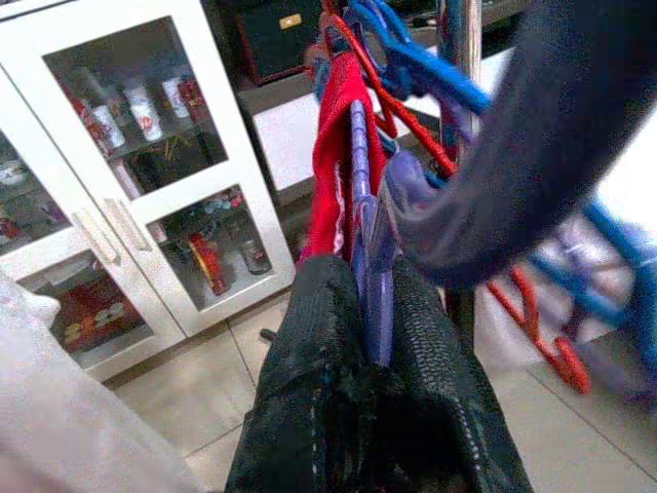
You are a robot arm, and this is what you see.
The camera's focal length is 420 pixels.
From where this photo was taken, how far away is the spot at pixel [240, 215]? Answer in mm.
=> 1051 mm from the camera.
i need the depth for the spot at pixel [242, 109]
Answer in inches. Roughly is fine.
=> The camera is 37 in from the spot at pixel [242, 109].
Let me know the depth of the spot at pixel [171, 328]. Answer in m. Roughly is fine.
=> The spot at pixel [171, 328] sits about 1.06 m away.
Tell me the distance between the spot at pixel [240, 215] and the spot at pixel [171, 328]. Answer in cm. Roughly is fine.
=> Looks like 34 cm.
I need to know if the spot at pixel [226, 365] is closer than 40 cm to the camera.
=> no
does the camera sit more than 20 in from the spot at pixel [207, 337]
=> yes
